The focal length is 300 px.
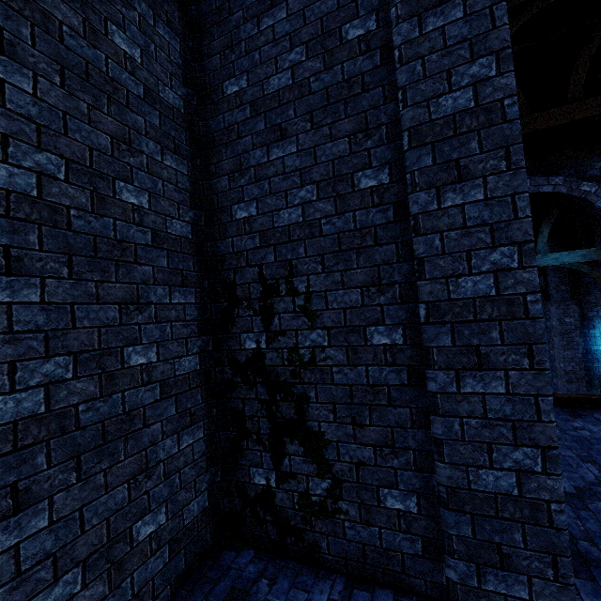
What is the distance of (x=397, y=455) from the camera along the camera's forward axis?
2.84 m

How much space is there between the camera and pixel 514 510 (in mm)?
2230

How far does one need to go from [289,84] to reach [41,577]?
15.6 ft

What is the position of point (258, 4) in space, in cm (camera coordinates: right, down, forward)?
(-49, -348, 353)

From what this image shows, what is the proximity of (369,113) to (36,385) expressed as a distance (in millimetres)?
3635

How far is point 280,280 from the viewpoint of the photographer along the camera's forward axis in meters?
3.37

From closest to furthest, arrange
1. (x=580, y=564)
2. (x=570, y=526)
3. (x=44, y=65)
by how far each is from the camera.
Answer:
1. (x=44, y=65)
2. (x=580, y=564)
3. (x=570, y=526)

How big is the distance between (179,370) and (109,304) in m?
1.03

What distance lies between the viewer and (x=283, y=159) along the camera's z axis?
11.1 ft

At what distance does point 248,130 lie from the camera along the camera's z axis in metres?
3.57

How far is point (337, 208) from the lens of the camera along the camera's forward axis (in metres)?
3.11

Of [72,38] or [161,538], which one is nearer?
[72,38]

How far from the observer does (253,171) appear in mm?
3535

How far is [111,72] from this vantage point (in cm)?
284

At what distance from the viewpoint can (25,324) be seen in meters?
2.08

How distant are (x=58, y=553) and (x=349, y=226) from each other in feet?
11.5

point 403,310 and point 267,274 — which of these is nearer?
point 403,310

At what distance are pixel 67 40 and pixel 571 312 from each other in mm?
18516

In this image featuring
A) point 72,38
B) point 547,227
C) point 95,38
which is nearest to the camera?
point 72,38

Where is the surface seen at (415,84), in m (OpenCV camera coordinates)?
(0.97, -1.83, 2.54)

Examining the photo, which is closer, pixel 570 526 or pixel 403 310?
pixel 403 310

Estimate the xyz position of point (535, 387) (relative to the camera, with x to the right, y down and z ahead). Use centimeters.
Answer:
(171, 63, 219)

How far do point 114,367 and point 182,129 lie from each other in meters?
2.86
